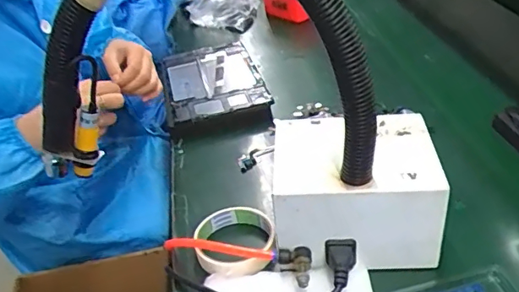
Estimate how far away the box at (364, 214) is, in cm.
50.7
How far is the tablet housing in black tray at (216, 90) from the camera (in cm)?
80.1
